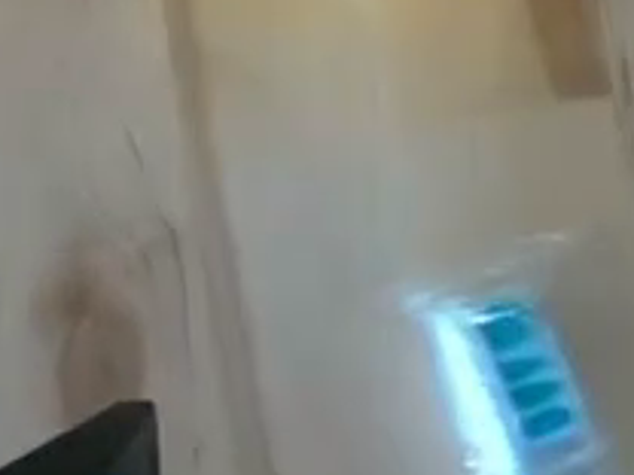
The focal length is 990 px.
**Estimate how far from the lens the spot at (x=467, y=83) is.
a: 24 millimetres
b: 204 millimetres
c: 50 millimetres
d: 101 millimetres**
b: 204 millimetres

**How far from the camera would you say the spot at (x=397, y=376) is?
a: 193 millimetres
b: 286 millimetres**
a: 193 millimetres

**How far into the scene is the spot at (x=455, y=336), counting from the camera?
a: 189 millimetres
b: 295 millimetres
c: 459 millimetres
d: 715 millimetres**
a: 189 millimetres

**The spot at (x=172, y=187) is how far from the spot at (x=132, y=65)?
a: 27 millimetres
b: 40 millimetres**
a: 27 millimetres

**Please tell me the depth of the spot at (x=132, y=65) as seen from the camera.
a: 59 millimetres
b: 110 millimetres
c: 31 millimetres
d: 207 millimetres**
d: 207 millimetres

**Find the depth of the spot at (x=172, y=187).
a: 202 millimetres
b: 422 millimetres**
a: 202 millimetres

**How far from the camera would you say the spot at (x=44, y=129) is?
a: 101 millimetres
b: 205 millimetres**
b: 205 millimetres

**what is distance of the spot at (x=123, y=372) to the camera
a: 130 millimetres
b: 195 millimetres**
b: 195 millimetres

